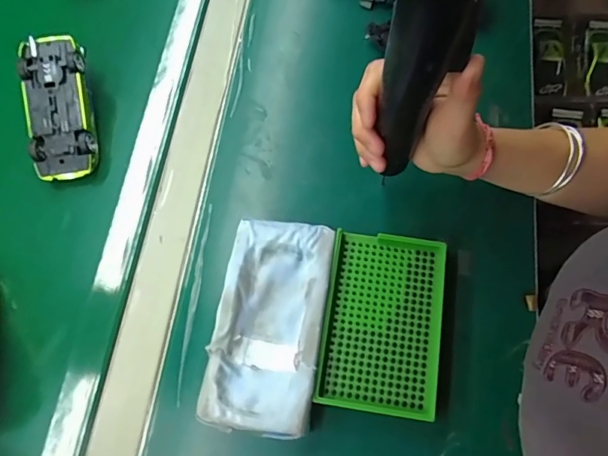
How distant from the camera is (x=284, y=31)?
0.472m

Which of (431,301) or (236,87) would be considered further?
(236,87)

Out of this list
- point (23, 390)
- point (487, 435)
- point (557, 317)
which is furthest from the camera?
point (23, 390)

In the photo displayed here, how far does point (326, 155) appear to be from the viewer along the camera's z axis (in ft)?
1.395

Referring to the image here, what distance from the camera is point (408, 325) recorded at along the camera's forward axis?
1.184 feet

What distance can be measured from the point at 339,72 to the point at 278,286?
0.229 metres

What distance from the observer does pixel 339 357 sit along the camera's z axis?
1.164 ft

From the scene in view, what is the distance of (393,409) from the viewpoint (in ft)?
1.102

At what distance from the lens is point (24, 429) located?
39.0 centimetres

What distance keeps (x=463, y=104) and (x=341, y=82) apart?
20.7 cm

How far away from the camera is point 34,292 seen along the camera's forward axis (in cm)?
42.7

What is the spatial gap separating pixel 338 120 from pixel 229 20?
0.543 ft

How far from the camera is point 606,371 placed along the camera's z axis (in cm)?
24.9

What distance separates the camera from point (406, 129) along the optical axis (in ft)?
1.017

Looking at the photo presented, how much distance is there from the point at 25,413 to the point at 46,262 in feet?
0.427

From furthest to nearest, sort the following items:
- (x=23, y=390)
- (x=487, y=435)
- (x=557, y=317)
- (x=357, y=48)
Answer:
(x=357, y=48) → (x=23, y=390) → (x=487, y=435) → (x=557, y=317)

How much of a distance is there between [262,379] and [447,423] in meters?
0.144

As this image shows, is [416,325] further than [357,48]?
No

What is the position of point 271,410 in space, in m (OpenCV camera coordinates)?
(-0.023, 0.132, 0.330)

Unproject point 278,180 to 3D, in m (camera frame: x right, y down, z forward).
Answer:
(-0.024, -0.044, 0.421)

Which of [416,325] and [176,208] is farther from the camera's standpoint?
[176,208]

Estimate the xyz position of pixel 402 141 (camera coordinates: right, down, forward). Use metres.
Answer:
(0.071, -0.062, 0.321)

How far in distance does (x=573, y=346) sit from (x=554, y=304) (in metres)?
0.032
